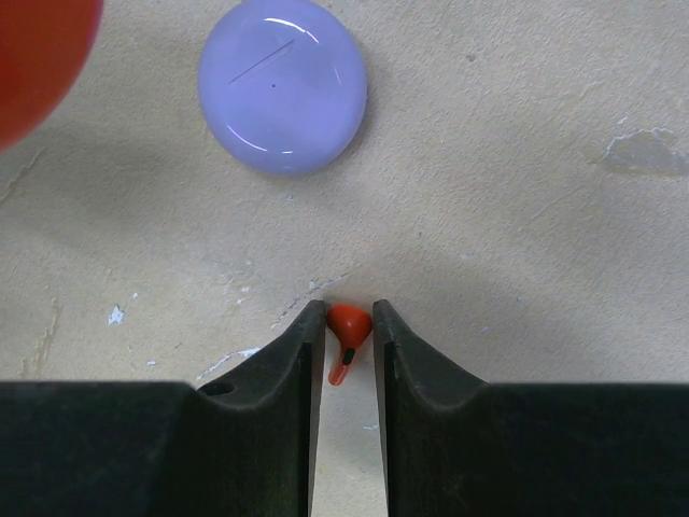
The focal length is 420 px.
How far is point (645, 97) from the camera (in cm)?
12.7
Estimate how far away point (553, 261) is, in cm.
14.3
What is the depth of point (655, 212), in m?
0.136
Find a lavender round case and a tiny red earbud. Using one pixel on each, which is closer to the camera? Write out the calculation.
Lavender round case: pixel (282, 86), depth ≈ 11.6 cm
Tiny red earbud: pixel (348, 325), depth ≈ 14.8 cm
Depths: 11.6 < 14.8
Answer: lavender round case
